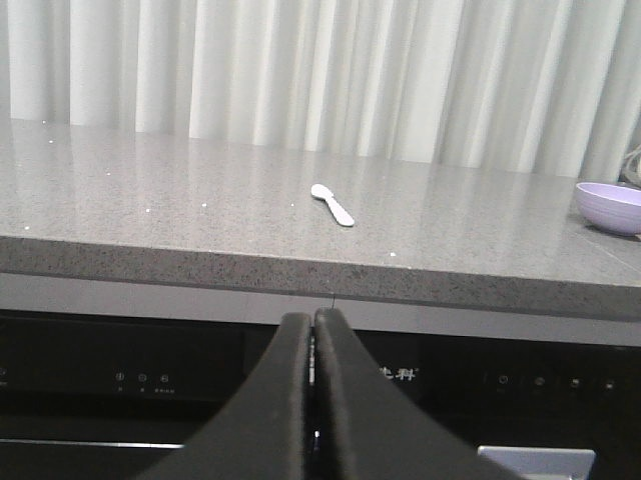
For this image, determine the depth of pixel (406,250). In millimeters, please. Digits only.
580
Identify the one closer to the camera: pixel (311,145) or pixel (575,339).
pixel (575,339)
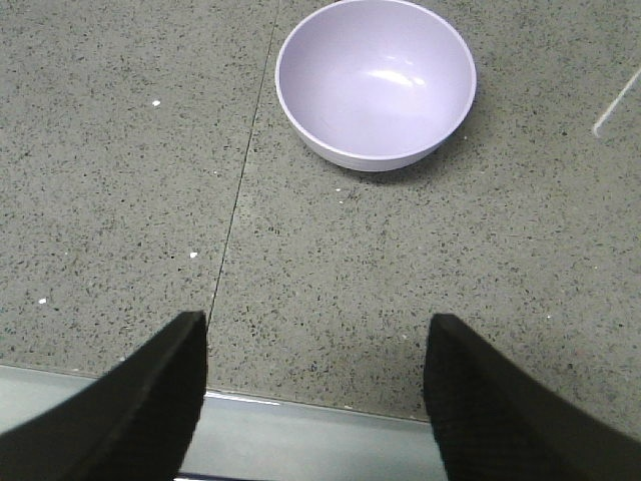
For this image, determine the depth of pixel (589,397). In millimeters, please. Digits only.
305
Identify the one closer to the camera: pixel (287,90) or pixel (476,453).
pixel (476,453)
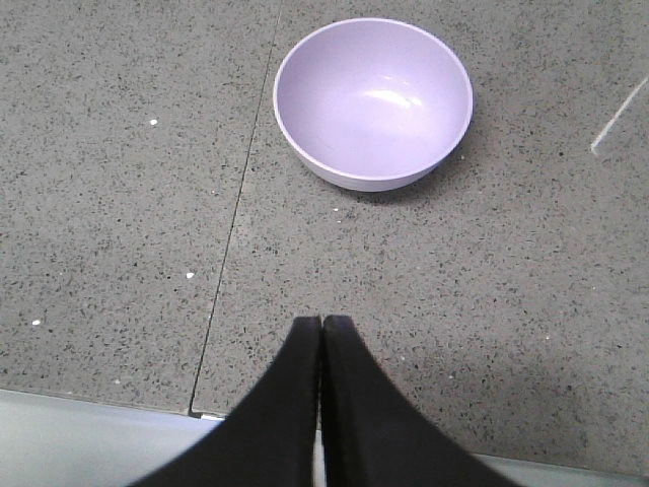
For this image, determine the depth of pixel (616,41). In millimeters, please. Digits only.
430
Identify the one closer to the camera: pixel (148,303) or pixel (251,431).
pixel (251,431)
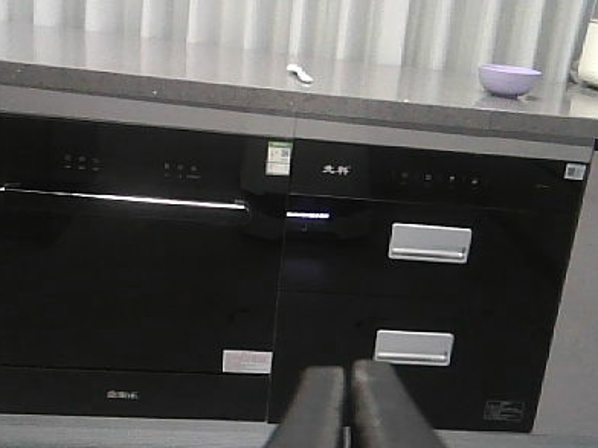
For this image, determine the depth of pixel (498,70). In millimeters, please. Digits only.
1529
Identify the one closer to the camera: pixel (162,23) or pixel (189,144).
pixel (189,144)
